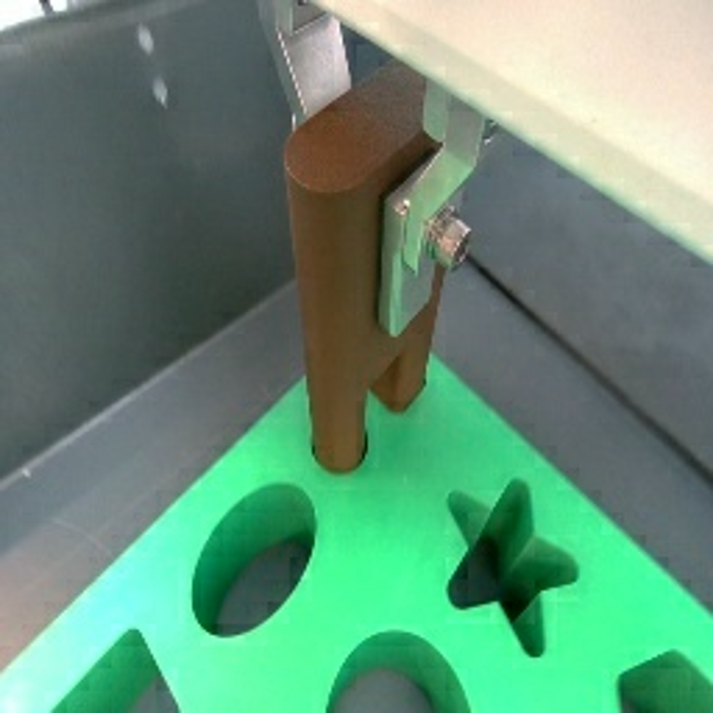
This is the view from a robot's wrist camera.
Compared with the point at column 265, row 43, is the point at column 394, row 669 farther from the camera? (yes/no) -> No
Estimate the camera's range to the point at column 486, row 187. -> 335 mm
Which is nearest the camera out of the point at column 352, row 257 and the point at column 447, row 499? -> The point at column 352, row 257
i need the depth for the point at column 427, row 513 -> 186 mm
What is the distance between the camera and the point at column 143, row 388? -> 268 mm
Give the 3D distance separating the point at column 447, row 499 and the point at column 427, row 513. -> 11 mm
